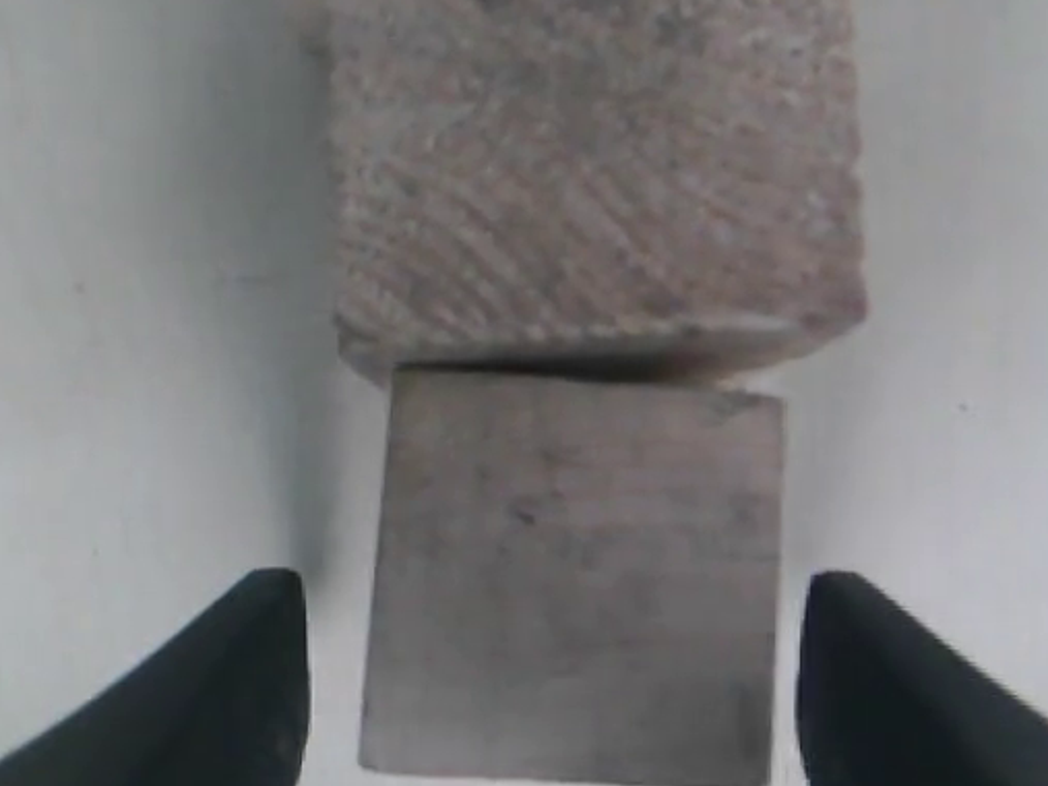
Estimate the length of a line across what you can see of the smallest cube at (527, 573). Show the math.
Real size ≈ 3.7 cm
Endpoints: (377, 566), (777, 586)
Size in pixels = √((777 − 377)² + (586 − 566)²) = 400 px
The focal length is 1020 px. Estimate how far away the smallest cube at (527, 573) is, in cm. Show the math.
Distance from the camera = focal length × real size ÷ size in pixels = 1020 × 3.7 ÷ 400 = 9.4 cm
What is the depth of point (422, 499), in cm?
9.5
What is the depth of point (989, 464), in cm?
13.6
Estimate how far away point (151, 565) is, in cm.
13.4
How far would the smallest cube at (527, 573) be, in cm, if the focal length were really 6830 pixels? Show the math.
Distance from the camera = focal length × real size ÷ size in pixels = 6830 × 3.7 ÷ 400 = 63.2 cm
